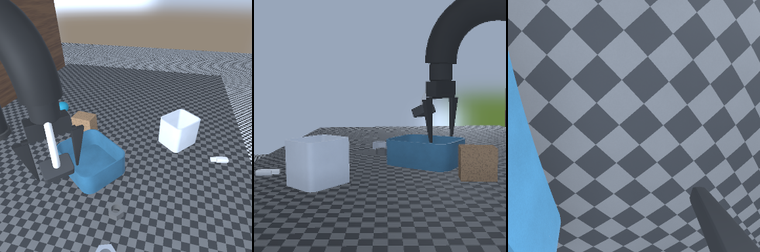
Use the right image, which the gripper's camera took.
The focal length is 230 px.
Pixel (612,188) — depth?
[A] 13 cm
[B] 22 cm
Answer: [A]
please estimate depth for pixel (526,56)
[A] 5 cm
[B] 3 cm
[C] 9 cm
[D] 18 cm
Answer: [C]
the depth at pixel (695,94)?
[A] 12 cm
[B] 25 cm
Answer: [A]
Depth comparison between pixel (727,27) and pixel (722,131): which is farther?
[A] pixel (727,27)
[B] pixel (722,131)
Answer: [B]
